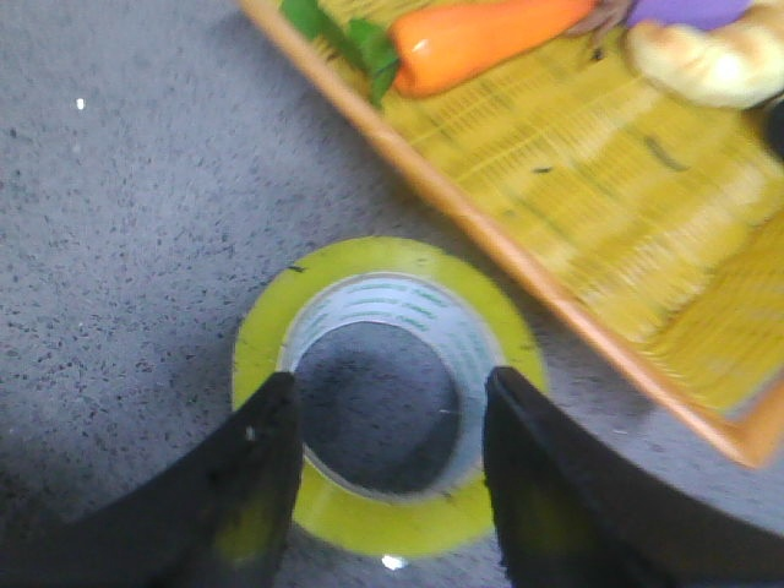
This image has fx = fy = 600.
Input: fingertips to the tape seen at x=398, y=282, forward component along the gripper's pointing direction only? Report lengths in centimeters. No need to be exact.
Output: 12 cm.
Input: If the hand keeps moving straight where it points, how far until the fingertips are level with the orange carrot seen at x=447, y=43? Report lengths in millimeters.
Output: 211 mm.
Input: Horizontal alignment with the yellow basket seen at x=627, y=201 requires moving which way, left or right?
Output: Right.
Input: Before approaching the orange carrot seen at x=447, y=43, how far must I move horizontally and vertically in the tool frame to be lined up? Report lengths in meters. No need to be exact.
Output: Right 0.03 m, up 0.07 m.
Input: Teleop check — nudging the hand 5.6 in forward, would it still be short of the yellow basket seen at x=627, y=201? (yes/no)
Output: Yes.
